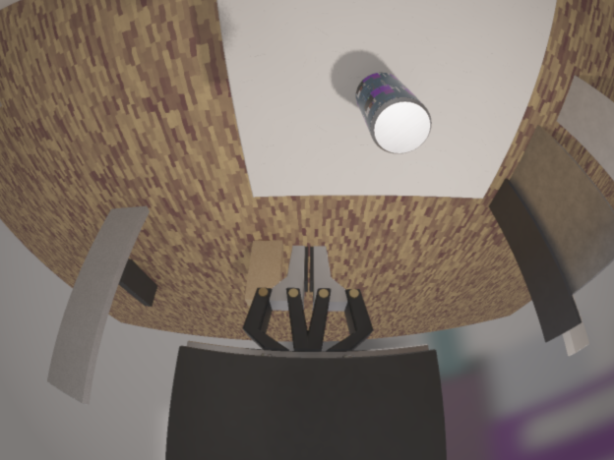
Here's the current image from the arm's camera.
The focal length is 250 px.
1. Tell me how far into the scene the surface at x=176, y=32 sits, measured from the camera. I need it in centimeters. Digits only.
73.2
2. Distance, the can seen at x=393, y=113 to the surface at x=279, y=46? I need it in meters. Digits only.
0.175
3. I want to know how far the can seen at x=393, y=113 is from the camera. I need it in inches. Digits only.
9.2
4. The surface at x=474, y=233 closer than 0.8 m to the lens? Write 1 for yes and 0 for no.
0
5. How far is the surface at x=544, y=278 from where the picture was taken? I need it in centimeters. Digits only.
95.9
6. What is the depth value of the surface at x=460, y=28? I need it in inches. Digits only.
8.5
